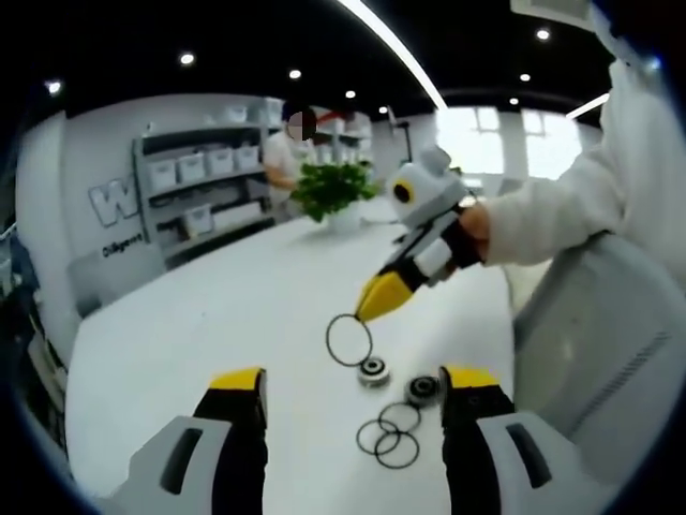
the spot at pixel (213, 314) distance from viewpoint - 17 inches
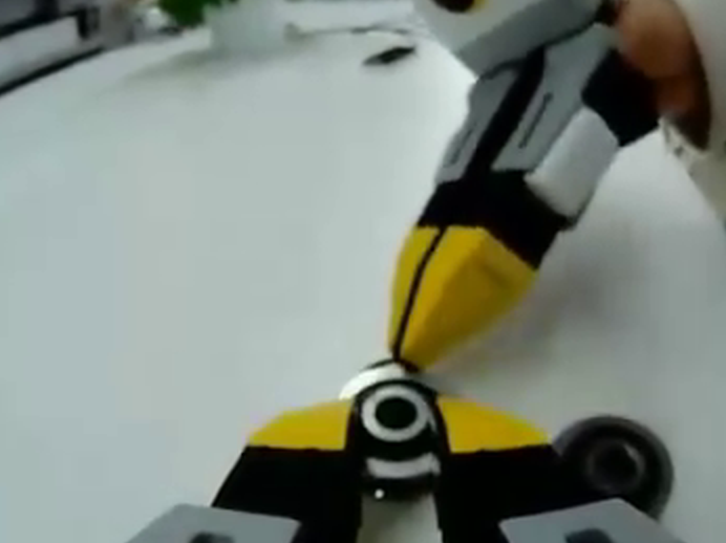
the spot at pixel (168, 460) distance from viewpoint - 5 inches
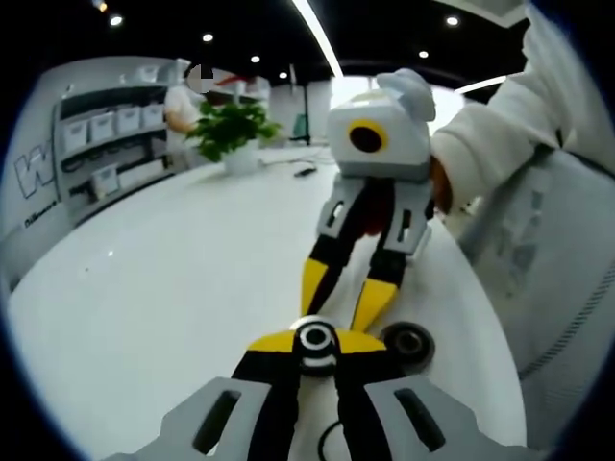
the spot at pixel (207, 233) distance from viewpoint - 12 inches
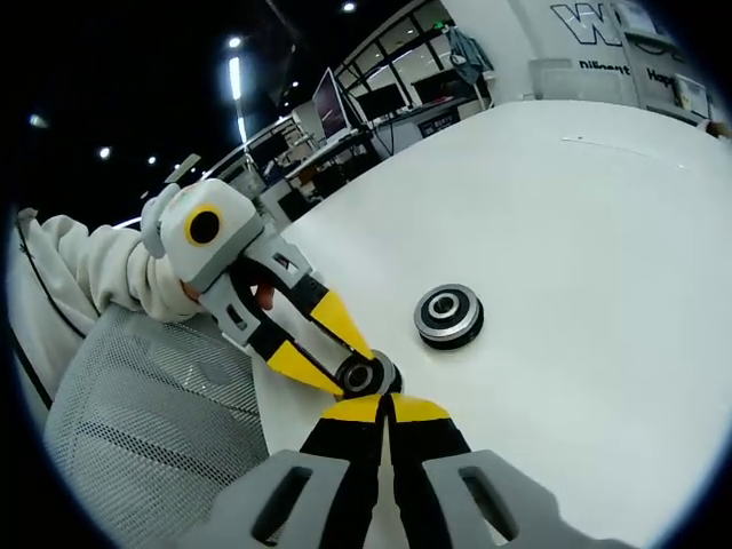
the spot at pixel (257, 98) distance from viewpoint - 125 inches
